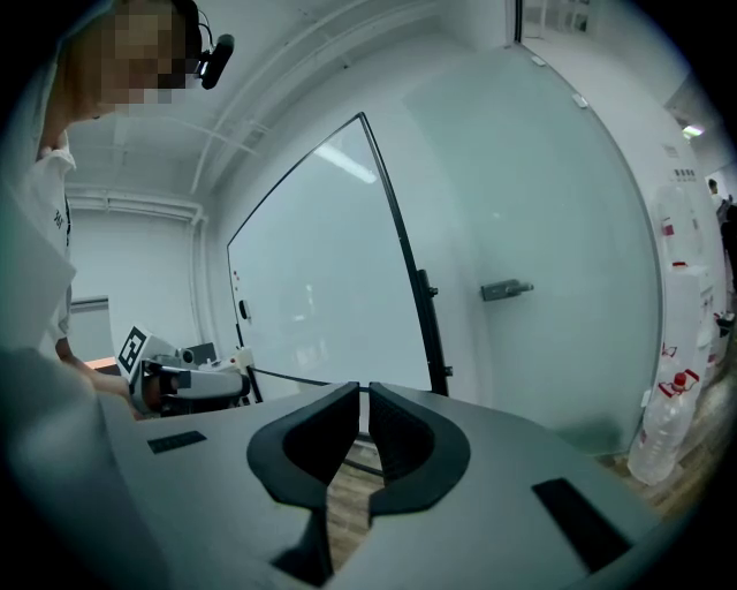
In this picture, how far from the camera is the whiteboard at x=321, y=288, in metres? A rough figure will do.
Maybe 0.58 metres.
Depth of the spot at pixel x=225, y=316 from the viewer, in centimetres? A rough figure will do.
It's 191 centimetres away.
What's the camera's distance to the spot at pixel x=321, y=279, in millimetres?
It's about 578 millimetres away.
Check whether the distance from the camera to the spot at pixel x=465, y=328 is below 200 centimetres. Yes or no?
Yes.
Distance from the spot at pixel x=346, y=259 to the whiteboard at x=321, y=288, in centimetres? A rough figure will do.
I'd say 14 centimetres.
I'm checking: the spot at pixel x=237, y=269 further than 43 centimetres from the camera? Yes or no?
Yes.
